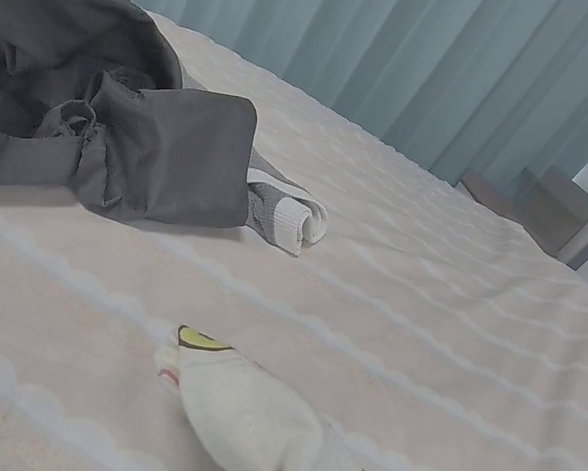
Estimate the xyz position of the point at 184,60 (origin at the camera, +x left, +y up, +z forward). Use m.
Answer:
(0.211, 0.348, 0.693)

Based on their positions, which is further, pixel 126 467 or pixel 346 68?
pixel 346 68

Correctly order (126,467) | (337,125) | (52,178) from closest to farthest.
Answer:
(126,467), (52,178), (337,125)

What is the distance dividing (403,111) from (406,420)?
3.907 feet

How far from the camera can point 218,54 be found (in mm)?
876

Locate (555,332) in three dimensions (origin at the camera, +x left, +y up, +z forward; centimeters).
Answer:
(-39.3, -13.2, 48.0)

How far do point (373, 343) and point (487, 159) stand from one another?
1.32 meters

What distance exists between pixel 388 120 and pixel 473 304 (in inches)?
37.10

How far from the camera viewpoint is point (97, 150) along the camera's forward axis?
24.9 centimetres

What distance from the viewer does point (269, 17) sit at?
3.691 feet

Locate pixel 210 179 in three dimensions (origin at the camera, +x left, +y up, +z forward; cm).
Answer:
(6.2, 4.3, 27.8)

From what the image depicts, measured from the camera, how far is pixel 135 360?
18.3 centimetres

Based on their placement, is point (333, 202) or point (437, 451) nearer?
point (437, 451)

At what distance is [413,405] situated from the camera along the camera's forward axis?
267 mm

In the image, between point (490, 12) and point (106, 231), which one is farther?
point (490, 12)

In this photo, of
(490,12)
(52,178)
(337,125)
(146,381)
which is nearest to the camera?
(146,381)

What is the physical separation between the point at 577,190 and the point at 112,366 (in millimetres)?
1521

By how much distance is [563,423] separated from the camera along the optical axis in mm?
327

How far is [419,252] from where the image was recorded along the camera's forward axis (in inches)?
20.39

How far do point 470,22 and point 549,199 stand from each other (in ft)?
2.17

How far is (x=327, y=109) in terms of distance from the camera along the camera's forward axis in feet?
3.19

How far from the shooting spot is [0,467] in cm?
10.9

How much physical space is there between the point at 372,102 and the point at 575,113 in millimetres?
788
